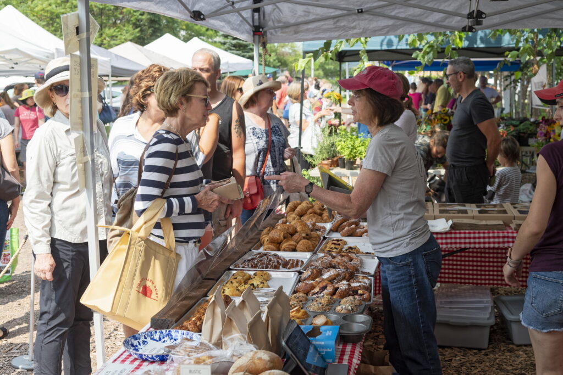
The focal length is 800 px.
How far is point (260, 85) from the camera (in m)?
5.225
